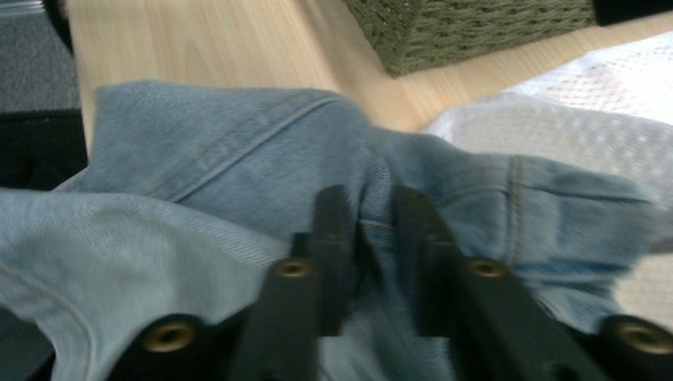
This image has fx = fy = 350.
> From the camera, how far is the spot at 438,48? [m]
0.227
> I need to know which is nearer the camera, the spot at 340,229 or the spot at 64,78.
spot at 340,229
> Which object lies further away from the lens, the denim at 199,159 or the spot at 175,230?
denim at 199,159
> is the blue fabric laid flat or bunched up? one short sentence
The blue fabric is bunched up and creased between the gripper fingers.
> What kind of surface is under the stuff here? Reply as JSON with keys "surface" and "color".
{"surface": "wood-grain tabletop", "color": "light tan"}
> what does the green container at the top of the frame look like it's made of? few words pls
woven cord or wicker-like material
